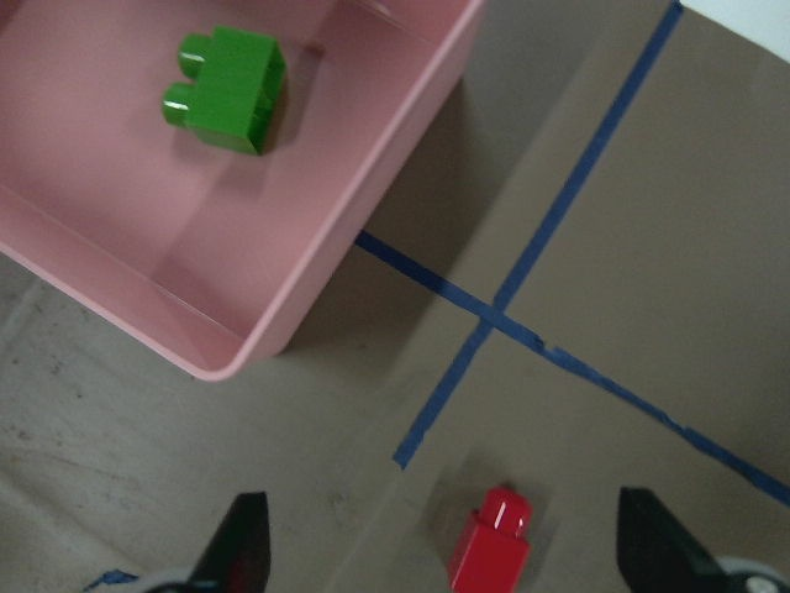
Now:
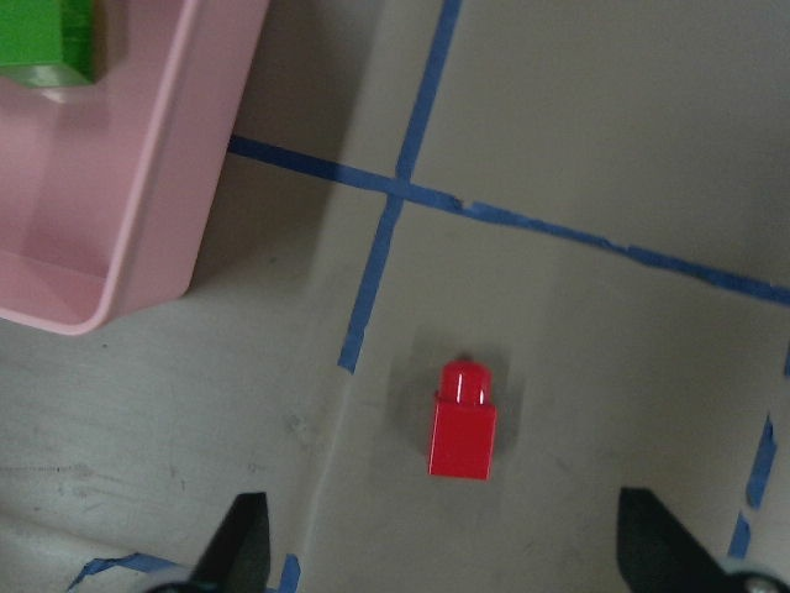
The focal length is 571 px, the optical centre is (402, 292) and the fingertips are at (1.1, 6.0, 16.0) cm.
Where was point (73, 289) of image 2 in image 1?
[201, 331]
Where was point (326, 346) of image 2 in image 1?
[386, 437]
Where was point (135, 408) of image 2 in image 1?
[200, 442]
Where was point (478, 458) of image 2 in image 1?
[502, 588]
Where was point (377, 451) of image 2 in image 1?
[404, 550]
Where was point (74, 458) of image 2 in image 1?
[131, 471]
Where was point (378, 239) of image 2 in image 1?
[461, 354]
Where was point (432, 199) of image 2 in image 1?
[518, 333]
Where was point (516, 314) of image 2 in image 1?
[567, 460]
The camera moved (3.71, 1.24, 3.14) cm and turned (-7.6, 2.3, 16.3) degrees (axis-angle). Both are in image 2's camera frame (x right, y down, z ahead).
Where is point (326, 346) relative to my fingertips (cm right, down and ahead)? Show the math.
Same point in image 1: (386, 437)
Lens distortion: small
With the camera's turn undone = (386, 437) rotated by (7.6, -2.3, -16.3) degrees = (394, 361)
Parallax in x = 394 - 326 = 68 px
Pixels from centre = 394 - 402 = -8 px
Depth = (focal length * move right - pixels from centre * move ahead) / parallax = (571 * 3.71 - (-8) * 3.14) / 68 = (2118.41 - (-25.12)) / 68 = 2143.53 / 68 = 31.5 cm
Right of the camera = (x - centre x) * depth / focal length = (326 - 402) * 31.5 / 571 = -4.2 cm
Down from the camera = (y - centre y) * depth / focal length = (346 - 292) * 31.5 / 571 = 3.0 cm
From the fingertips = (right, down, depth) - fingertips = (-4.2, 3.0, 31.5) - (1.1, 6.0, 16.0) = (-5.3, -3.0, 15.5) cm
Would closing now pinch that exact spot? no
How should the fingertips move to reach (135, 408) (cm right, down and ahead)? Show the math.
Same point in image 1: (200, 442)
Lens distortion: small
With the camera's turn undone = (200, 442) rotated by (7.6, -2.3, -16.3) degrees = (220, 418)
Parallax in x = 220 - 135 = 85 px
Pixels from centre = 220 - 402 = -182 px
Depth = (focal length * move right - pixels from centre * move ahead) / parallax = (571 * 3.71 - (-182) * 3.14) / 85 = (2118.41 - (-571.48)) / 85 = 2689.89 / 85 = 31.6 cm
Right of the camera = (x - centre x) * depth / focal length = (135 - 402) * 31.6 / 571 = -14.8 cm
Down from the camera = (y - centre y) * depth / focal length = (408 - 292) * 31.6 / 571 = 6.4 cm
From the fingertips = (right, down, depth) - fingertips = (-14.8, 6.4, 31.6) - (1.1, 6.0, 16.0) = (-15.9, 0.4, 15.6) cm
Would closing now pinch that exact spot? no
